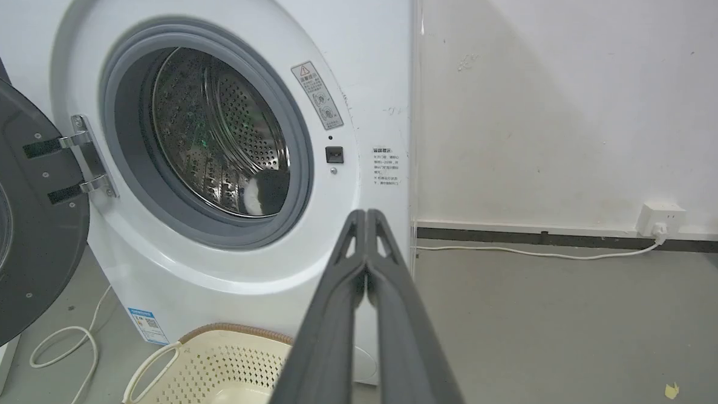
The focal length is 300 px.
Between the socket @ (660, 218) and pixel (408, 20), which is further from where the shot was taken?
The socket @ (660, 218).
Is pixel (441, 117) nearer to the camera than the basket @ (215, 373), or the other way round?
The basket @ (215, 373).
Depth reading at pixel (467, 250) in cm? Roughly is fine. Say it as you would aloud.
Ninety-three centimetres.
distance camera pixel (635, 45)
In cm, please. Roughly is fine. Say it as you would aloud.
Sixty-five centimetres.
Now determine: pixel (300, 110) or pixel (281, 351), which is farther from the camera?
Pixel (281, 351).
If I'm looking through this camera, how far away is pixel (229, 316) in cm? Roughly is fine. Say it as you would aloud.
Fifty-five centimetres.
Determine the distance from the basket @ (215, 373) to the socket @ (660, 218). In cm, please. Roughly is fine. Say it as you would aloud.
One hundred seventeen centimetres.
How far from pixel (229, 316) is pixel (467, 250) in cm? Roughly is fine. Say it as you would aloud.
Seventy centimetres.
